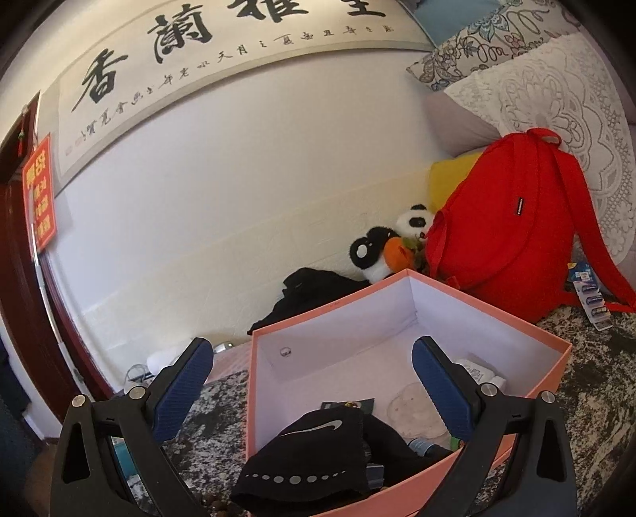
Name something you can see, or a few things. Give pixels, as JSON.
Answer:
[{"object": "pink box", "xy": [557, 358]}]

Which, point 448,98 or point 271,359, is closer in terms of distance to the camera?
point 271,359

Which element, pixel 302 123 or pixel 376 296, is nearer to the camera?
pixel 376 296

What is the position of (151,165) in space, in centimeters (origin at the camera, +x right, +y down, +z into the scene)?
(-51.0, -33.3, 59.7)

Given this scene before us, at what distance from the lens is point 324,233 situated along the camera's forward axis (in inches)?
28.28

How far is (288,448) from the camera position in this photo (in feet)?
0.548

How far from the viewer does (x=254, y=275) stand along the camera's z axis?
715 mm

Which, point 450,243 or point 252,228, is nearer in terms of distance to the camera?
point 450,243

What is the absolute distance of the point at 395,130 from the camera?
678mm

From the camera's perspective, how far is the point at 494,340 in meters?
0.227

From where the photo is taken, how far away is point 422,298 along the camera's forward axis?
395mm

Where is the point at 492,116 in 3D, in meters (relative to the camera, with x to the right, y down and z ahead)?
(0.462, -0.394, 0.398)

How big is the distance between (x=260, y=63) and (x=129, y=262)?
2.580 ft

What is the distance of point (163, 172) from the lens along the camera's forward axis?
23.99 inches

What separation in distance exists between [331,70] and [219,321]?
3.001ft

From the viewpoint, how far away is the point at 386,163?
0.698m

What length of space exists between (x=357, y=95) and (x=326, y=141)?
21.3cm

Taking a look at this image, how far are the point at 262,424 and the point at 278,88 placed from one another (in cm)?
83.3
